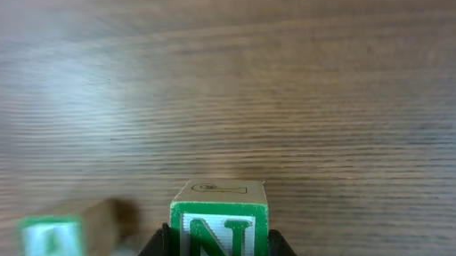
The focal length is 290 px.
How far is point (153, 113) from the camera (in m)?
0.15
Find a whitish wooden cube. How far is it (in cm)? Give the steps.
Pixel: (219, 206)
Endpoints: (172, 235), (266, 238)
Apparent span = √((266 − 172)² + (238 − 235)²) = 94 px
Real span ≈ 2.9 cm
Distance = focal length × real span / apparent span = 290 × 2.9 / 94 = 8.9 cm
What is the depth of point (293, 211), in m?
0.14
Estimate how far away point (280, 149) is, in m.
0.14
